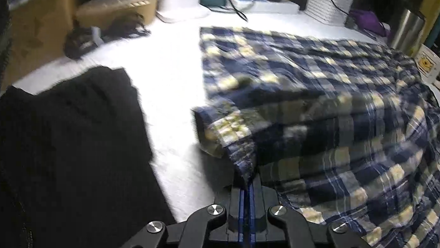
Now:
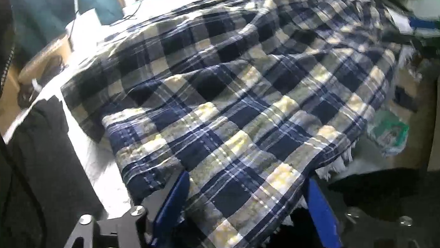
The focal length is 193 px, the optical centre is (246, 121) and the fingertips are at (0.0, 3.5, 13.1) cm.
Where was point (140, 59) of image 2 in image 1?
[330, 140]
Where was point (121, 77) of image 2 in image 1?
[302, 155]
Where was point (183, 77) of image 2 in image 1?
[366, 196]
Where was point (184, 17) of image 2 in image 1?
[371, 99]
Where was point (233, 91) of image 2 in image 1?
[392, 223]
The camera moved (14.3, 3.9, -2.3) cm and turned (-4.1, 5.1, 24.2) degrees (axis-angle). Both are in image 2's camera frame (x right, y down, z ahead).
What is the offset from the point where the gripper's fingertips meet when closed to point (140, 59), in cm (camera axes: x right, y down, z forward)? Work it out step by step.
In image 1: (330, 140)
Lens distortion: too large to triangulate
Depth ≈ 15.3 cm
Right of the camera ≈ -9.8 cm
Down from the camera ≈ -5.8 cm
Offset = (right, down, depth) - fingertips = (-9.8, -5.8, 15.3) - (0.0, 3.5, 13.1) = (-9.8, -9.3, 2.2) cm
If I closed now, would that point be between the fingertips? no
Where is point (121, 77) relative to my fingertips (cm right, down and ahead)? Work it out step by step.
In image 1: (302, 155)
Lens distortion: too large to triangulate
Depth ≈ 14.7 cm
Right of the camera ≈ -11.5 cm
Down from the camera ≈ -4.1 cm
Offset = (right, down, depth) - fingertips = (-11.5, -4.1, 14.7) - (0.0, 3.5, 13.1) = (-11.5, -7.6, 1.6) cm
If I closed now, would that point be between the fingertips? no
